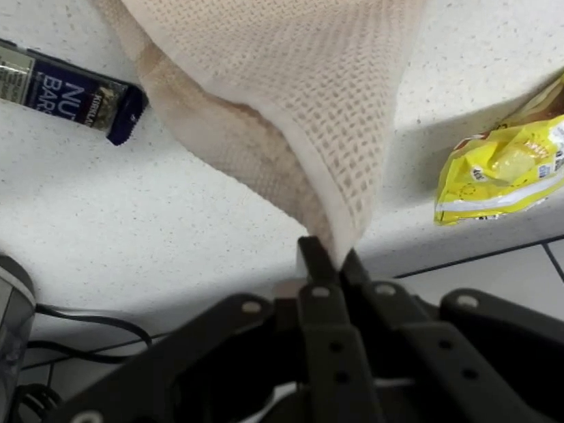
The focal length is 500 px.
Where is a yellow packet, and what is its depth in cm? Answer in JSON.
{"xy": [530, 147], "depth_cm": 32.2}
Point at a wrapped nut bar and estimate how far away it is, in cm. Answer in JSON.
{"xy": [12, 76], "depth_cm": 30.6}
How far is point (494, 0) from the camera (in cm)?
31.0
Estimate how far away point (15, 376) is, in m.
0.45
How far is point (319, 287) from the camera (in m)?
0.13
